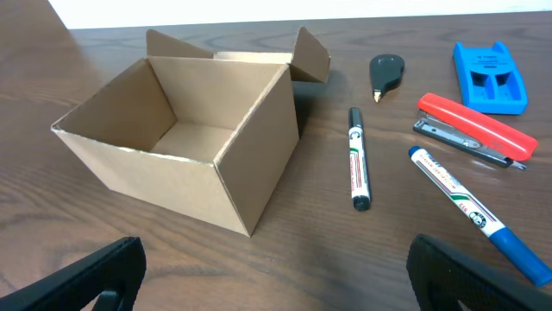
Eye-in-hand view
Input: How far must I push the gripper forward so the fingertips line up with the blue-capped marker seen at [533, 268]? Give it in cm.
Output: 6.7
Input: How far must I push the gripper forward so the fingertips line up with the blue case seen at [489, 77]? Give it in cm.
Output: 25.2
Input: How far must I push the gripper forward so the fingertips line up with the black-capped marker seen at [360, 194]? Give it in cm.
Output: 13.9
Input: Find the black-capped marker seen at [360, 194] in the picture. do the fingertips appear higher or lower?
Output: lower
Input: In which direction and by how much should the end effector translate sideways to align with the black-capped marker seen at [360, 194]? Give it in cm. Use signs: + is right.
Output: 7.7
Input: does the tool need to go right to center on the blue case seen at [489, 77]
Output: yes
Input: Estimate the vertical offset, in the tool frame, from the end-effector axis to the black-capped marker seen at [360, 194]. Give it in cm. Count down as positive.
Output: 6.4
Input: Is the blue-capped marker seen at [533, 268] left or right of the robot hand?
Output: right
